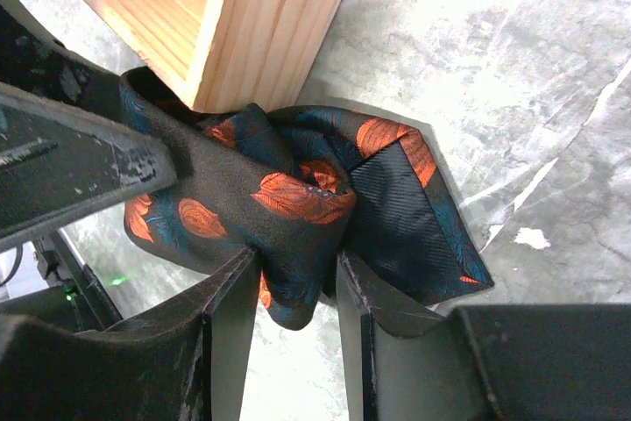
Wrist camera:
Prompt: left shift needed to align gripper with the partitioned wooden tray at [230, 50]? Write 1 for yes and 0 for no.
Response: 1

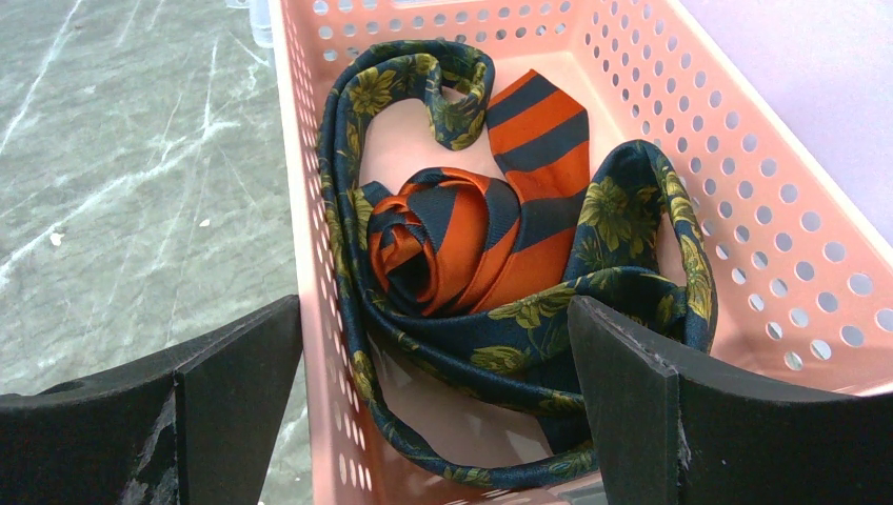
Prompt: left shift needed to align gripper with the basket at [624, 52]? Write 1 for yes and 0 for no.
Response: 0

